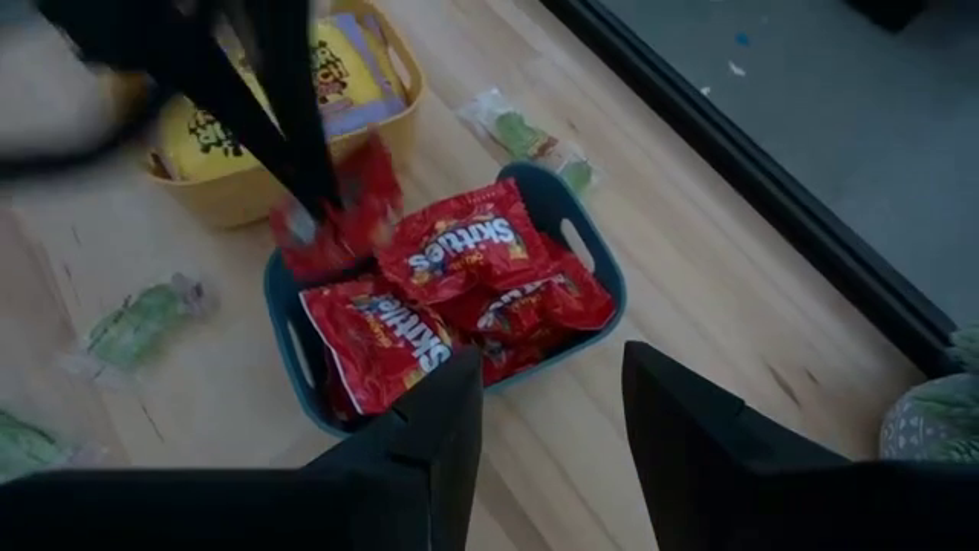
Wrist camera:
Q1. If air were blown at the yellow tray at column 230, row 199 from the outside inward toward the photo's middle, which way would the yellow tray at column 230, row 199 be pushed, left or right? Format: JSON
A1. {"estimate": "right"}

Q2. Suppose two grippers wait at opposite side edges of the image. Which one, left or right, has the longer reach to the yellow tray at column 230, row 199? Format: JSON
A2. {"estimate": "right"}

